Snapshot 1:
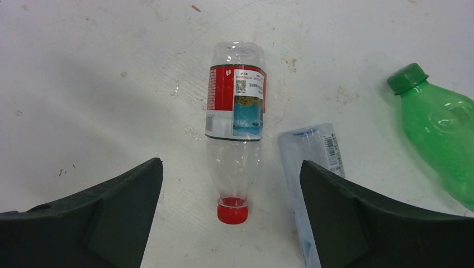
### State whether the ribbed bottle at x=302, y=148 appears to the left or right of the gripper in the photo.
right

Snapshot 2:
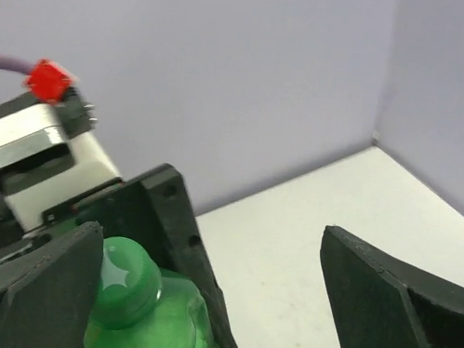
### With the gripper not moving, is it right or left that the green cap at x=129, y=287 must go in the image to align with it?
right

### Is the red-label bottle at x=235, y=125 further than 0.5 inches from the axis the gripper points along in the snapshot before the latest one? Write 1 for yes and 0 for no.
1

